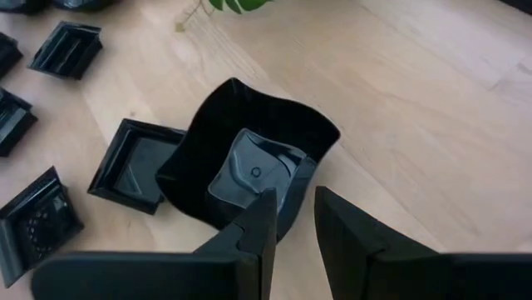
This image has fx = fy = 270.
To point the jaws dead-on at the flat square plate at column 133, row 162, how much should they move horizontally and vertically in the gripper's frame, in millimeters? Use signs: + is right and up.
-117, -27
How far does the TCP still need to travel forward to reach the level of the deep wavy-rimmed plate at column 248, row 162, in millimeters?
79
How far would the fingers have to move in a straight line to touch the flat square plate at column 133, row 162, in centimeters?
15.6
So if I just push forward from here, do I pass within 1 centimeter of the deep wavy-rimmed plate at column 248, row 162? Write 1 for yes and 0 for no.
0
